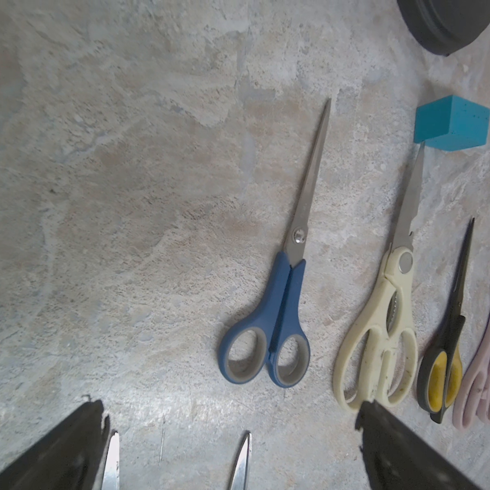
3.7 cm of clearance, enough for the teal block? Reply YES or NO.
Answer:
NO
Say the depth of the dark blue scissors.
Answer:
around 17.2 cm
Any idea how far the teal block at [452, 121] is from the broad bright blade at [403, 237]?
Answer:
around 7.9 cm
